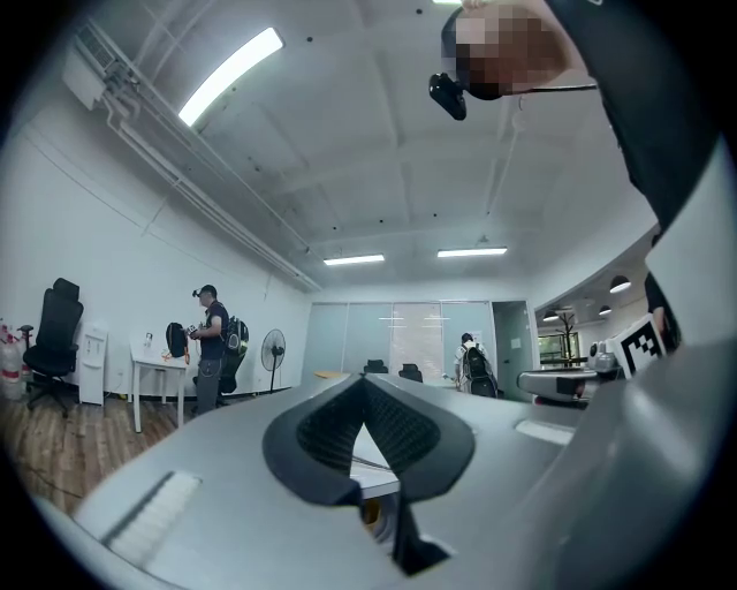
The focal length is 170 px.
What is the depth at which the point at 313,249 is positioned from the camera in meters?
4.359

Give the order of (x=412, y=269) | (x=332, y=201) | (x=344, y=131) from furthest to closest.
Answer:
1. (x=412, y=269)
2. (x=332, y=201)
3. (x=344, y=131)

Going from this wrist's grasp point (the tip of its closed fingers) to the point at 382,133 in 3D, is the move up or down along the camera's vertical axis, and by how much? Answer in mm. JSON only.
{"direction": "up", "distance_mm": 2252}

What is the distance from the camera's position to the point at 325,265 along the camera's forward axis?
4.906m

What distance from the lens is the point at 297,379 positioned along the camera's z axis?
158.09 inches

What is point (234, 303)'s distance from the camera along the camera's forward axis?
266.6 cm

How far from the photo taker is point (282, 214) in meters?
3.420

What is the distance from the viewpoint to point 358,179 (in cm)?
262.6

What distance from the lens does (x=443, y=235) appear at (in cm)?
361.5

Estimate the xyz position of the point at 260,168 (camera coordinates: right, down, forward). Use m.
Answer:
(-1.846, -2.148, 2.328)

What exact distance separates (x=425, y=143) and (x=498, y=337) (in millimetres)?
4846

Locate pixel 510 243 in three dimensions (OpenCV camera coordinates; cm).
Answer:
(355.4, -124.3, 353.7)

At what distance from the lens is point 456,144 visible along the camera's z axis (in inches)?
73.57

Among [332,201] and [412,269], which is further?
[412,269]

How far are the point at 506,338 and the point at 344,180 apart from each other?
520.4cm

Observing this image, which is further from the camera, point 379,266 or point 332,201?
point 379,266

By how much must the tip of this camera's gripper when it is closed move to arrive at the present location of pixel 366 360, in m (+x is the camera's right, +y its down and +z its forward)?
(-0.041, 1.489, 3.750)

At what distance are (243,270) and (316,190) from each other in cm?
203.2

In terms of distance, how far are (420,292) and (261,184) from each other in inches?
160.91

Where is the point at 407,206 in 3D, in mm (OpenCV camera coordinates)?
(748, -1669, 3099)

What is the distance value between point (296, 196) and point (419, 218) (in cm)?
249.9

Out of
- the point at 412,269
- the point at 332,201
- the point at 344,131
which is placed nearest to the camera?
the point at 344,131

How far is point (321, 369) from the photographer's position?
4.050 metres

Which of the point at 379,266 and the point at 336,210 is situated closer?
the point at 336,210

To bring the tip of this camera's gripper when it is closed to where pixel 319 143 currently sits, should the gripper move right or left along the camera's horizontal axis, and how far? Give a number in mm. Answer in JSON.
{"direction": "left", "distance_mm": 718}

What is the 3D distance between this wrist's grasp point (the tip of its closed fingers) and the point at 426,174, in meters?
3.190

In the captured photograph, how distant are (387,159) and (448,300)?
312.9 centimetres
